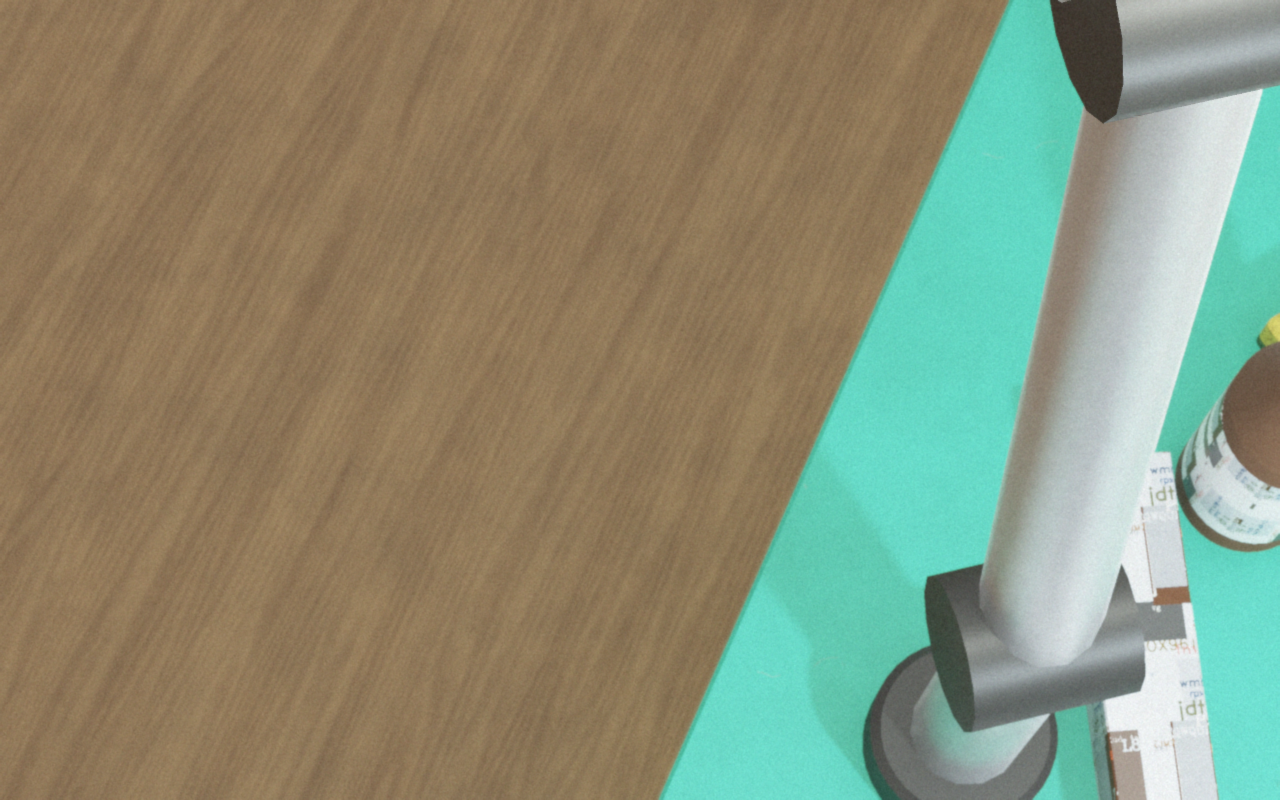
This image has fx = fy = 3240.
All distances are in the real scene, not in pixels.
Prompt: How far is the spot at pixel column 716, row 651 to the spot at pixel column 199, row 624?
Response: 0.36 m

Prompt: Tell me the distance from the camera to the spot at pixel column 969, row 477.
Response: 1.43 m

Prompt: Along the camera's depth axis, how much farther is the spot at pixel column 341, row 348 than the spot at pixel column 919, row 655?
Response: 0.97 m

